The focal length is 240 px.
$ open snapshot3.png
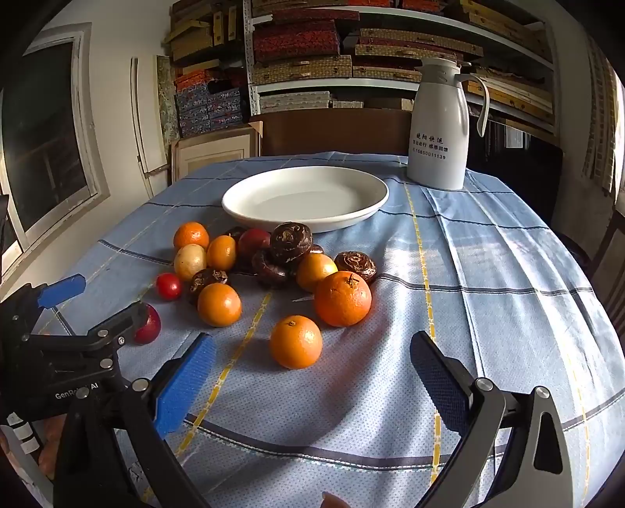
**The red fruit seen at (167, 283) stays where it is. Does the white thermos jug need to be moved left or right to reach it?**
left

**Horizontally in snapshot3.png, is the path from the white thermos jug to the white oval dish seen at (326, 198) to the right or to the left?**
left

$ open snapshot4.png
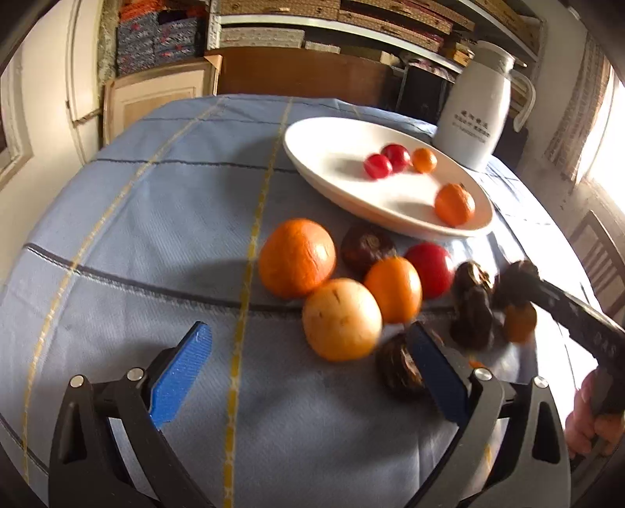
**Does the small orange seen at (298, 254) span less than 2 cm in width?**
No

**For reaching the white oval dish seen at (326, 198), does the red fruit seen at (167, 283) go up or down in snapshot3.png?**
up

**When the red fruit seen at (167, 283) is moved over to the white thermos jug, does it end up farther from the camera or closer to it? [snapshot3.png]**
farther

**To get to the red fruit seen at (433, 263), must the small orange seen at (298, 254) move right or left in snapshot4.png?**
right

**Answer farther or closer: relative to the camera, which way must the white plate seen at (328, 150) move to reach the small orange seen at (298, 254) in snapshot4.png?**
closer

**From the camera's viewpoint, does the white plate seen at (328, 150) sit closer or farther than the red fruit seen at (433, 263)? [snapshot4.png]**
farther

